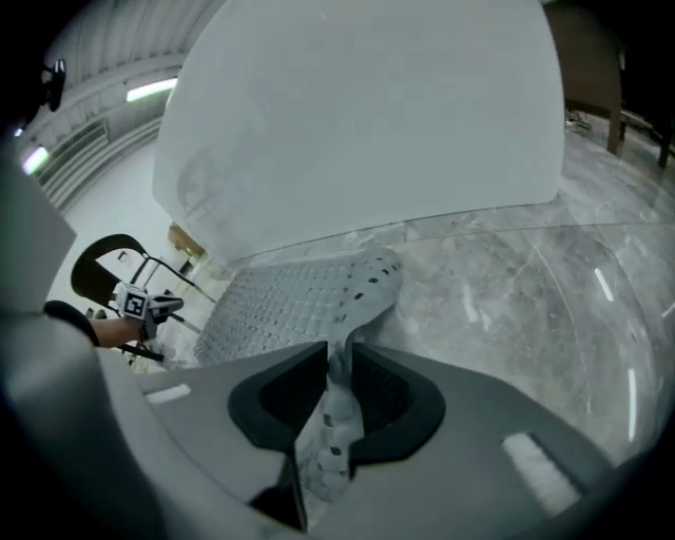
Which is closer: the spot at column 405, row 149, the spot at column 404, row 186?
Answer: the spot at column 405, row 149
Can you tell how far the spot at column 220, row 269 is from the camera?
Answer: 82cm
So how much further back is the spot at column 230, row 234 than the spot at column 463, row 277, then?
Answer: 39cm
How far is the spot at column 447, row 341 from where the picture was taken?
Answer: 16cm
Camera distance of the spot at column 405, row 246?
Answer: 30cm
